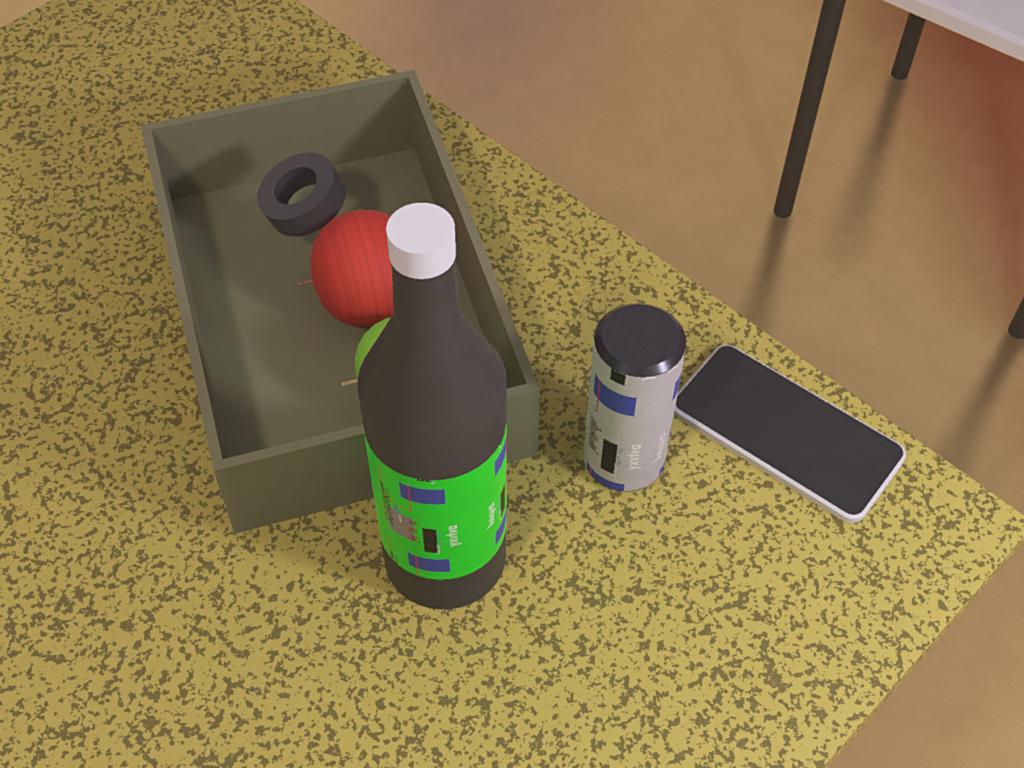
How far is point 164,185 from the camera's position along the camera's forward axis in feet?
3.08

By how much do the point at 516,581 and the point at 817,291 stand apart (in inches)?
47.79

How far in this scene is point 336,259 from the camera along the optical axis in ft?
2.88

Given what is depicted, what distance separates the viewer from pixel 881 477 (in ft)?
2.82

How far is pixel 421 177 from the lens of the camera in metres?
1.02

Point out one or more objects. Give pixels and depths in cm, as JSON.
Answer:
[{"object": "bottle", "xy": [435, 425], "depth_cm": 65.7}]

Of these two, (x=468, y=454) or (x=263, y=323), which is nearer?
(x=468, y=454)

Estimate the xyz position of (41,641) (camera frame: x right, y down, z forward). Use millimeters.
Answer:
(-281, 154, 800)

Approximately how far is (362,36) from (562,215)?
4.445 ft

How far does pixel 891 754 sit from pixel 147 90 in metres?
1.08

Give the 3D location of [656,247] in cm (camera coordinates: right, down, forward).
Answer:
(21.3, -20.1, 197.6)

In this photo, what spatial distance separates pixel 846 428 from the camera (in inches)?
34.72

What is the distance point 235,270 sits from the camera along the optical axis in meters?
0.96

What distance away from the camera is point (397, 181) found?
1.02 meters

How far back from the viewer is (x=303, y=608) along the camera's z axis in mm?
814

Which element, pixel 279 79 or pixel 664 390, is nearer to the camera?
pixel 664 390

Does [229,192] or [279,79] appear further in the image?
[279,79]

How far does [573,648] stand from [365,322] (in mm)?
260
